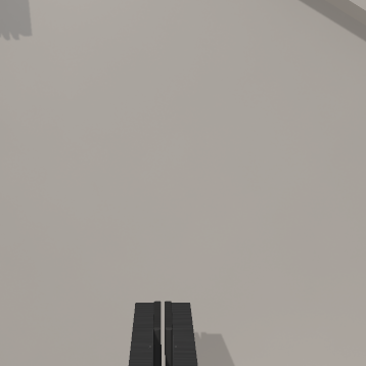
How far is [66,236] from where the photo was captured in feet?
0.67

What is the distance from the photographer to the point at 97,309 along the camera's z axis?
20.9cm

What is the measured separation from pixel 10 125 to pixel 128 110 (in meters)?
0.04

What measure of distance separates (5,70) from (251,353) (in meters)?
0.15

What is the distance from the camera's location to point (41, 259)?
0.20 m

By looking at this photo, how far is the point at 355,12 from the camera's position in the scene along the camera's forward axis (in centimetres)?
18.9

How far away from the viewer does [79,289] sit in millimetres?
207

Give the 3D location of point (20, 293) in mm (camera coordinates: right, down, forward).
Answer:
(-65, 45, 206)

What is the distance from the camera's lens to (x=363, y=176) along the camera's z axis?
205 mm

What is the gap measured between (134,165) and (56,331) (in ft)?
0.25

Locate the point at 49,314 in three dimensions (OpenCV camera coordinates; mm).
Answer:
(-54, 53, 208)

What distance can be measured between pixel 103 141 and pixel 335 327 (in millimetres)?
121

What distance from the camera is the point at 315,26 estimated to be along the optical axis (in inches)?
7.66

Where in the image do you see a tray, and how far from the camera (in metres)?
(163, 184), 0.202 metres

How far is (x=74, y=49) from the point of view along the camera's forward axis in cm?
19.1
